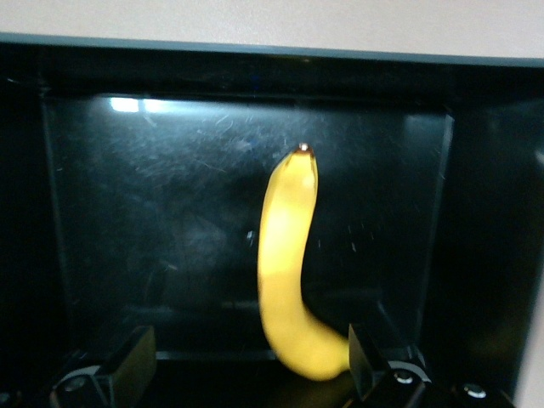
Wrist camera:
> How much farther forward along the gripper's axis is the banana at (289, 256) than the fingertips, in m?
0.067 m
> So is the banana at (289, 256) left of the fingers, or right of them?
Right
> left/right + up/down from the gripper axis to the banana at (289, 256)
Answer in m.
0.020 m right; 0.023 m up
